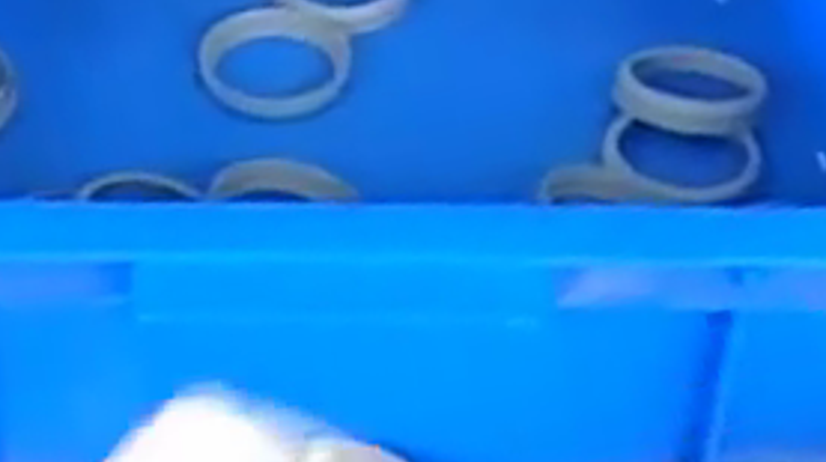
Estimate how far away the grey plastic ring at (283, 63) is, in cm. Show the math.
Endpoints: (195, 63), (353, 63)
True size ≈ 6.2 cm
Apparent size = 353 − 195 = 158 px
Focal length ≈ 1860 px
Distance from the camera = focal length × true size / apparent size = 1860 × 6.2 / 158 = 73.0 cm
